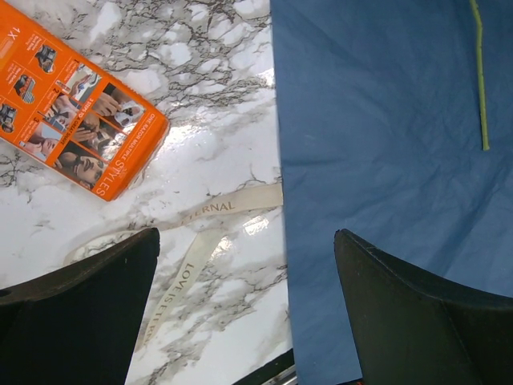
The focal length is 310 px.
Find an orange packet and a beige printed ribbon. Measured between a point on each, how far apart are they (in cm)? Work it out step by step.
Orange packet: at (68, 114), depth ≈ 28.1 cm
Beige printed ribbon: at (262, 196), depth ≈ 35.0 cm
Gap across the image ≈ 19.2 cm
Depth gap = 35.0 − 28.1 = 6.9 cm
Straight-line distance = √(gap across the image² + depth gap²) = √(19.2² + 6.9²) = 20.4 cm
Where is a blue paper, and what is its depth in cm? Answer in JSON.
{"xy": [383, 160], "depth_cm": 36.8}
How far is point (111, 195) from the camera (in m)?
0.30
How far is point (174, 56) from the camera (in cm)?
31.2
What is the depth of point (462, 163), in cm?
38.7
